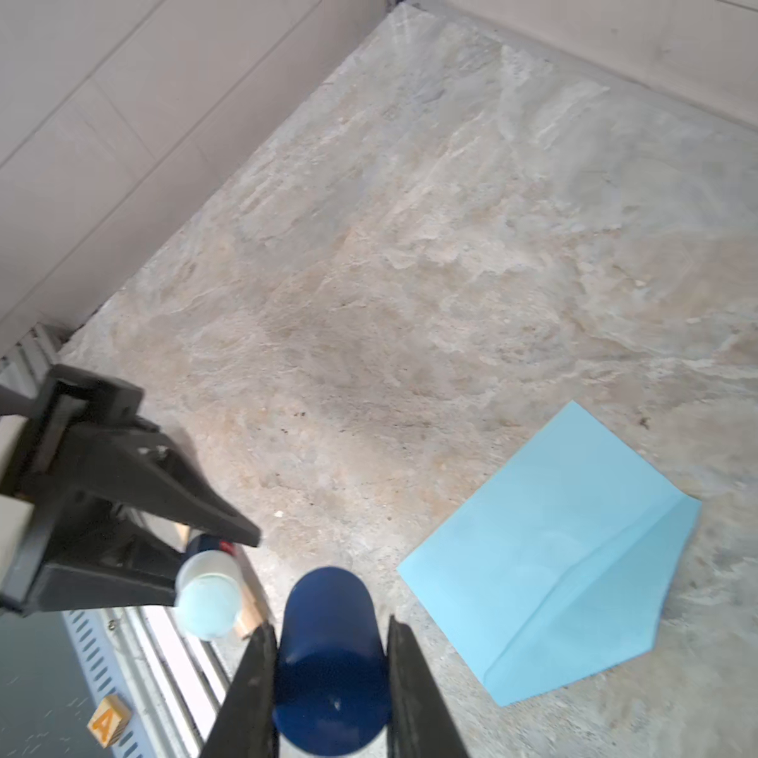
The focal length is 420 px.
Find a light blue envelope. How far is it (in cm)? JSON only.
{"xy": [541, 575], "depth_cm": 36.1}
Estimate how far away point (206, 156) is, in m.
0.657
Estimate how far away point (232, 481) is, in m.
0.478
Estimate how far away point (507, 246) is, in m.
0.461
